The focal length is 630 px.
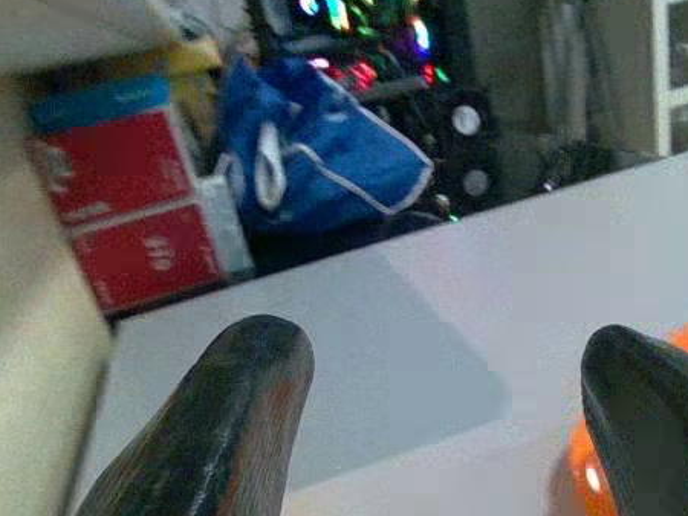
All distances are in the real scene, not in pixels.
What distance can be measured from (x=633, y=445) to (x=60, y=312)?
1.973ft

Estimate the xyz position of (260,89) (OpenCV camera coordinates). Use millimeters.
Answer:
(-104, -214, 818)

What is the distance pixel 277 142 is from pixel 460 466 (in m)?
0.565

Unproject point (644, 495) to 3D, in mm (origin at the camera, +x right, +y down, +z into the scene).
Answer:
(40, 32, 78)

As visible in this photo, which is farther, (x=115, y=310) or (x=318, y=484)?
(x=115, y=310)

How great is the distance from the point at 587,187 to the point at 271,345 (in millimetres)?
737

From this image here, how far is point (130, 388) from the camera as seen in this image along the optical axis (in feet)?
1.748

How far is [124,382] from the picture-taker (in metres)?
0.545

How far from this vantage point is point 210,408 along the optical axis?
0.071 meters

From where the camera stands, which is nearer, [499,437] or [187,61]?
[499,437]

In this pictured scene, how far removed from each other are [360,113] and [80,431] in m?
0.544

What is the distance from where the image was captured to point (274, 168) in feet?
2.583

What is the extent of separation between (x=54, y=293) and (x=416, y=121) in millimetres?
662

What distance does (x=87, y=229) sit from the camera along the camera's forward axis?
71.3 cm

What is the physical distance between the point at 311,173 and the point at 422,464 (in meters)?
0.523

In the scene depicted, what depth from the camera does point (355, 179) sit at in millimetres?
836

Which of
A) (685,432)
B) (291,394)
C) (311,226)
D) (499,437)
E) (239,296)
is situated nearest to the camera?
(685,432)

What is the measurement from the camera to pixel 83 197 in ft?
2.315

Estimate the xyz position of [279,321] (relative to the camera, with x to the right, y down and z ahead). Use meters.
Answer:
(-0.010, 0.010, 0.097)

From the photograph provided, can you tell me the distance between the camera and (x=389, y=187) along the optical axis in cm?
85.1

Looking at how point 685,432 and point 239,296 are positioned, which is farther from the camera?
point 239,296

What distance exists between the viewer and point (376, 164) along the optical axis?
0.851 m

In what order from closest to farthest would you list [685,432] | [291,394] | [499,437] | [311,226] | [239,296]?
[685,432] < [291,394] < [499,437] < [239,296] < [311,226]
